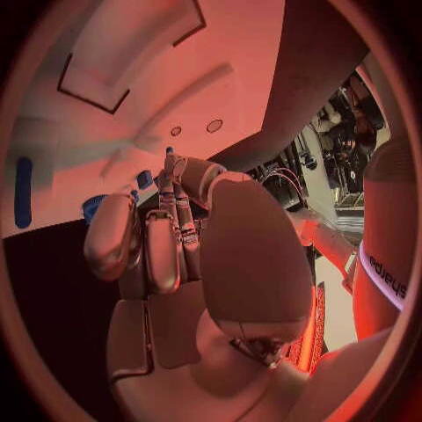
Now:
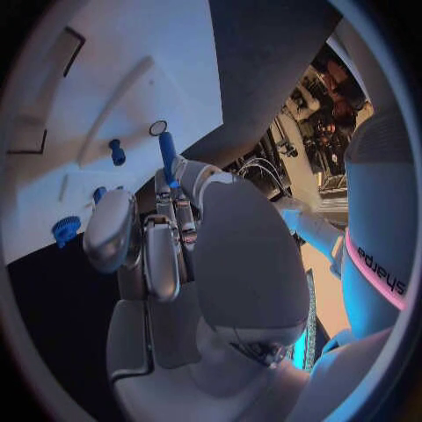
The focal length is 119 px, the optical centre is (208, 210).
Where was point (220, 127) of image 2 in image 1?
[257, 133]
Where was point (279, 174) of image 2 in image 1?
[300, 184]
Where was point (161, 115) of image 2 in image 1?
[221, 115]
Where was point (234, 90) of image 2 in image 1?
[276, 104]
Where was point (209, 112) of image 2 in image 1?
[254, 120]
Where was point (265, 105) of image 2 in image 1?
[297, 118]
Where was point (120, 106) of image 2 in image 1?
[196, 98]
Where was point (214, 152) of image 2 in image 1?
[244, 156]
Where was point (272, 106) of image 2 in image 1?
[301, 120]
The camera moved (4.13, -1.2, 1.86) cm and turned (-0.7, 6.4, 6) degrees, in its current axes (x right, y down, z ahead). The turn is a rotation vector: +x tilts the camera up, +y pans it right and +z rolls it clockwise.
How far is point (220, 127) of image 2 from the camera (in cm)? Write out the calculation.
Match in image 1: (257, 133)
Lens distortion: too large to triangulate
Estimated depth ≈ 21.0 cm
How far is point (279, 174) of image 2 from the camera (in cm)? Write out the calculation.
Match in image 1: (300, 184)
Lens distortion: too large to triangulate
Estimated depth ≈ 51.7 cm
